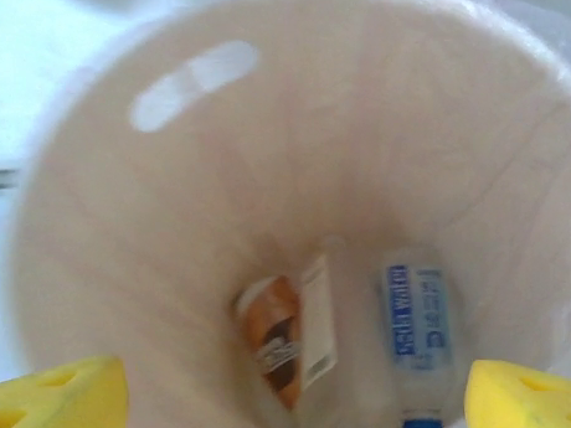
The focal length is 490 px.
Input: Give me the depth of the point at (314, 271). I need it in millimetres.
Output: I'd estimate 456 mm.
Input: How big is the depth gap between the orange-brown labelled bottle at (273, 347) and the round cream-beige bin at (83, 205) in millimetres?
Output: Depth difference is 149 mm.
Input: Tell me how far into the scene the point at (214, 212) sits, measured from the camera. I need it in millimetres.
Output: 380 mm from the camera.
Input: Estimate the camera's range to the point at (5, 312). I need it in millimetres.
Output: It's roughly 200 mm from the lens.
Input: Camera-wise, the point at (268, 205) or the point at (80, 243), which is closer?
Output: The point at (80, 243), I think.
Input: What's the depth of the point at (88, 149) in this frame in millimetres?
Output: 265 mm, roughly.
